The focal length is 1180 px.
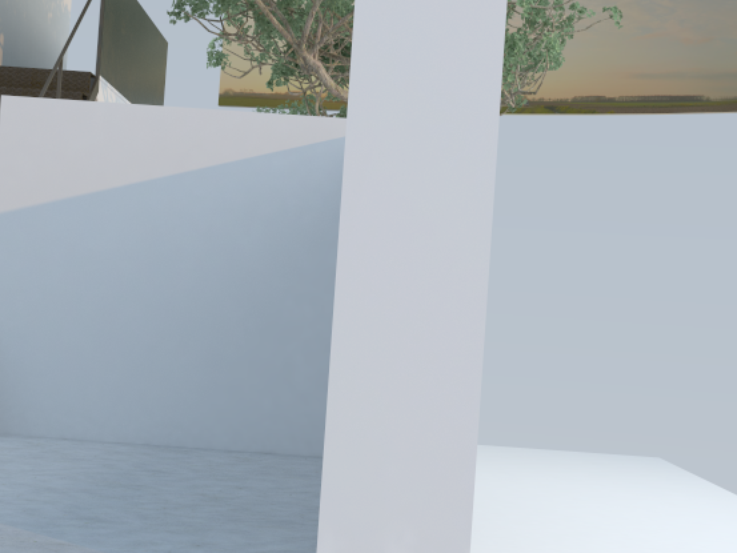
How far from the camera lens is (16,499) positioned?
534 cm

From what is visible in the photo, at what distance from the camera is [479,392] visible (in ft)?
12.3

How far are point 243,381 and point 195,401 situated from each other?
1.13 feet

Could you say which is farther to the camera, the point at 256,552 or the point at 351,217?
the point at 256,552

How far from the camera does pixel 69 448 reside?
286 inches

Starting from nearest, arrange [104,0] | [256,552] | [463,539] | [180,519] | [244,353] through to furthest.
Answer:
[463,539] < [256,552] < [180,519] < [244,353] < [104,0]

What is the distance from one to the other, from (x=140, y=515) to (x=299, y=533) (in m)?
0.73

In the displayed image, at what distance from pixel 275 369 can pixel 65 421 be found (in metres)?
1.43

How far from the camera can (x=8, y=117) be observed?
7808 mm

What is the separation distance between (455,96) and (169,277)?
14.3 feet

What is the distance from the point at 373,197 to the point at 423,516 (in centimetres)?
102

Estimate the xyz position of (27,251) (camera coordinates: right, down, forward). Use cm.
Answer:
(-226, -17, 778)

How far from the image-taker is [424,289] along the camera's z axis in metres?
3.75

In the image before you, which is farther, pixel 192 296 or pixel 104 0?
pixel 104 0

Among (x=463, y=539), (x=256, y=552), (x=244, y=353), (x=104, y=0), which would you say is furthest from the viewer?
(x=104, y=0)

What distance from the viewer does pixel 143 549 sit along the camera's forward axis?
14.6ft

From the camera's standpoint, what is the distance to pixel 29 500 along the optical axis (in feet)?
17.5

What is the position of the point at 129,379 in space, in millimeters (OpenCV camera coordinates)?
(-1578, 680, 7753)

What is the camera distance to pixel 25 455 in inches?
268

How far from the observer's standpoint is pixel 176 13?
34.7 feet

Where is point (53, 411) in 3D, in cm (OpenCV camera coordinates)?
(-208, 89, 775)

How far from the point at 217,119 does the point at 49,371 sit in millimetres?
2006

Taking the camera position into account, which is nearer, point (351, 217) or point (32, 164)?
point (351, 217)
